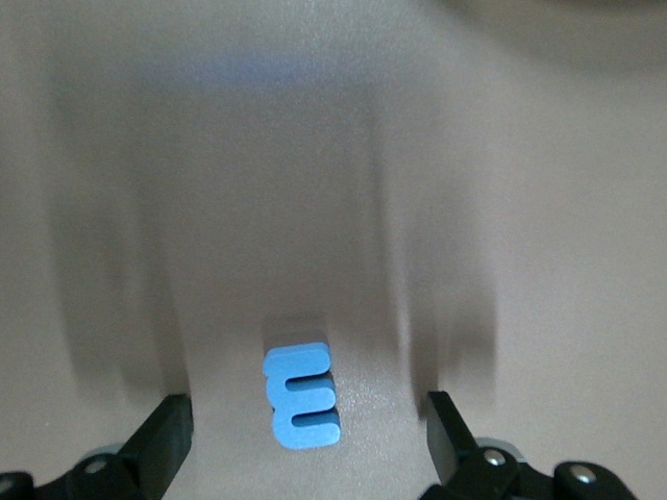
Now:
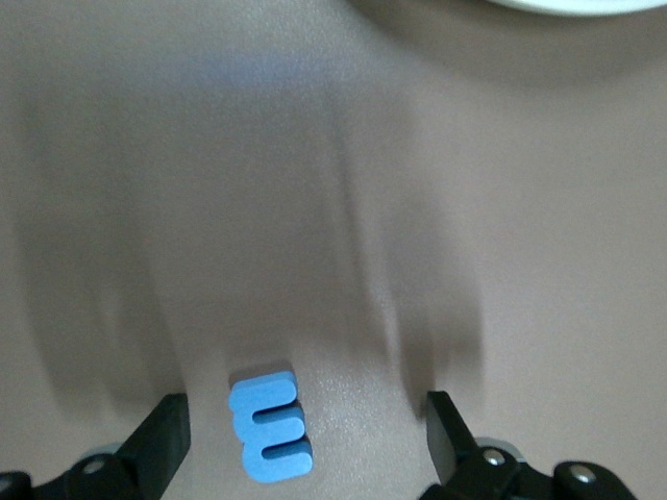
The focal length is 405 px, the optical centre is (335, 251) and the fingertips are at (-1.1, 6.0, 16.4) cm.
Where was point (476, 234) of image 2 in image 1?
[510, 228]
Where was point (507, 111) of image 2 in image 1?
[565, 96]
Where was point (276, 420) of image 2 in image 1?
[308, 389]
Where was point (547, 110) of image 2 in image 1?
[608, 96]
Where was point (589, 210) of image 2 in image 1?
[638, 206]
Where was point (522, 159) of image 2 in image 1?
[573, 149]
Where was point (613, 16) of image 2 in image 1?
out of view
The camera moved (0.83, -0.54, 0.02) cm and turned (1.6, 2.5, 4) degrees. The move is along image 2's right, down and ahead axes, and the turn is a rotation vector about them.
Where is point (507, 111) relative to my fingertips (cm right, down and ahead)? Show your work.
Match in image 1: (565, 96)
Lens distortion: small, but the shift is too small to rely on once the turn is undone
Depth ≈ 14.6 cm
Right of the camera = (x - centre x) * depth / focal length = (507 - 335) * 14.6 / 405 = 6.2 cm
Down from the camera = (y - centre y) * depth / focal length = (111 - 251) * 14.6 / 405 = -5.0 cm
Offset = (right, down, depth) - fingertips = (6.2, -5.0, 14.6) - (-1.1, 6.0, 16.4) = (7.3, -11.0, -1.8) cm
Between the fingers? no
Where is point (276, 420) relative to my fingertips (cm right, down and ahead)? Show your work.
Match in image 1: (308, 389)
Lens distortion: small
Without the rotation = (308, 389) rotated by (-1.6, -2.5, -4) degrees = (300, 404)
Parallax in x = 300 - 276 = 24 px
Pixels from centre = 300 - 335 = -35 px
Depth = (focal length * move right - pixels from centre * move ahead) / parallax = (405 * 0.83 - (-35) * 0.02) / 24 = (336.15 - (-0.7)) / 24 = 336.85 / 24 = 14.0 cm
Right of the camera = (x - centre x) * depth / focal length = (276 - 335) * 14.0 / 405 = -2.0 cm
Down from the camera = (y - centre y) * depth / focal length = (420 - 251) * 14.0 / 405 = 5.8 cm
Offset = (right, down, depth) - fingertips = (-2.0, 5.8, 14.0) - (-1.1, 6.0, 16.4) = (-0.9, -0.2, -2.4) cm
Between the fingers? yes
